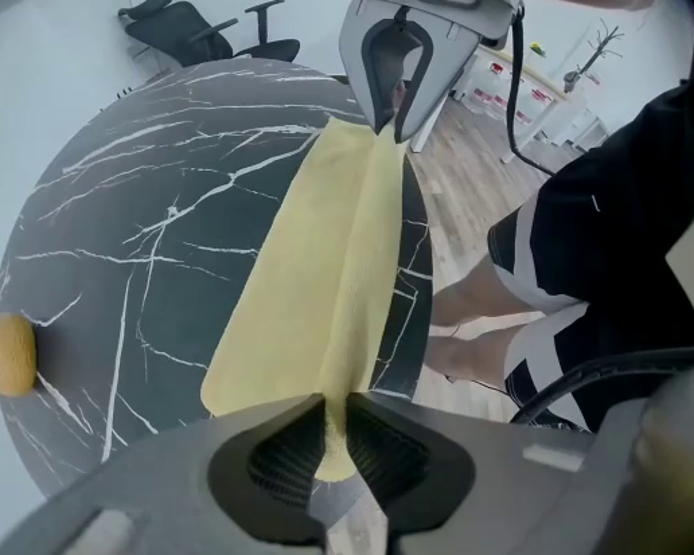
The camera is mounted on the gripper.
Which one is farther, camera-wise: point (x=361, y=406) or point (x=269, y=308)? -> point (x=269, y=308)
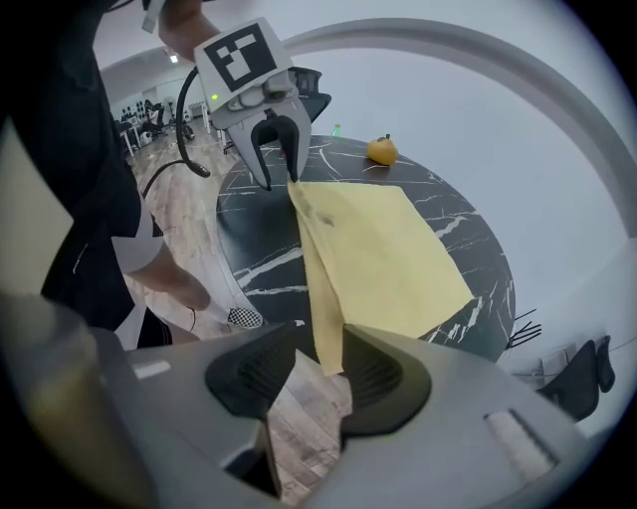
Which one is farther, camera-wise: point (x=431, y=252) or point (x=208, y=326)? -> point (x=208, y=326)
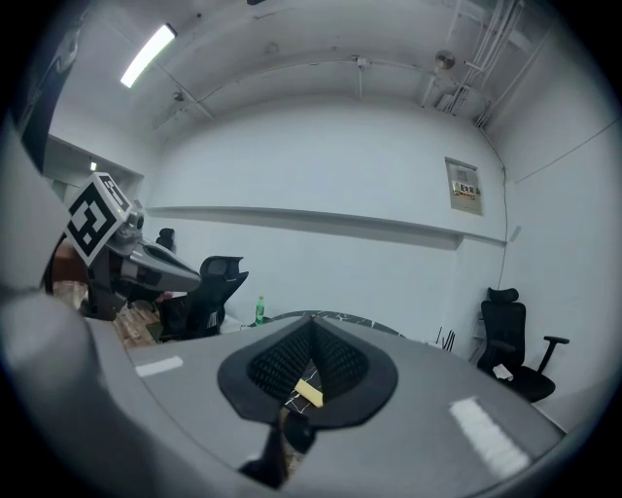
Which one is farther, camera-wise: point (x=303, y=233) or point (x=354, y=371)? -> point (x=303, y=233)
